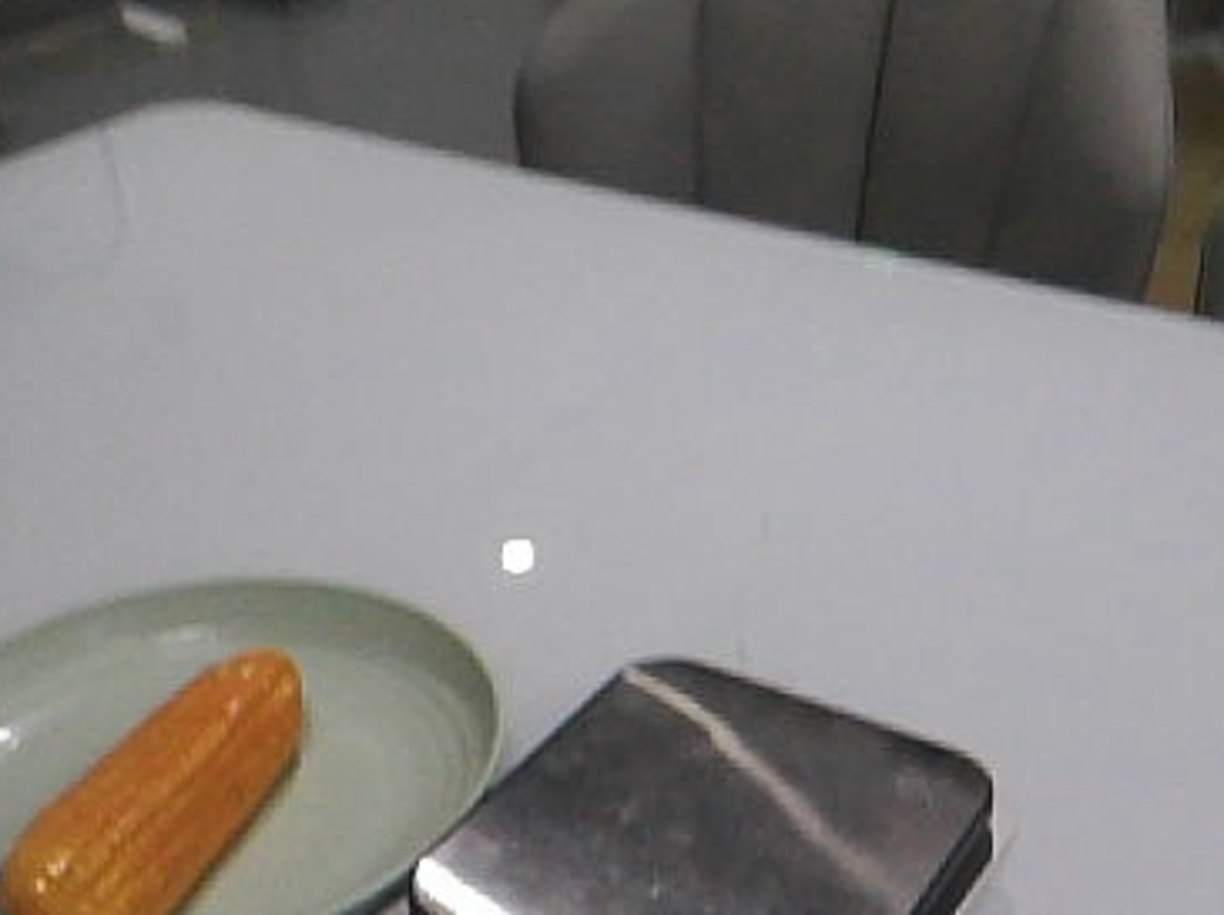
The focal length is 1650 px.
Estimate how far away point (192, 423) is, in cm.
77.2
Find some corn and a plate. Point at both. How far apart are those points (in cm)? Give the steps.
Corn: pixel (108, 866), depth ≈ 46.5 cm
Plate: pixel (397, 752), depth ≈ 56.2 cm
Difference in the image plane ≈ 6.2 cm
Depth difference = 56.2 − 46.5 = 9.7 cm
Straight-line distance = √(difference in the image plane² + depth difference²) = √(6.2² + 9.7²) = 11.5 cm
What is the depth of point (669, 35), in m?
1.21
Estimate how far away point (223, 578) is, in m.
0.61
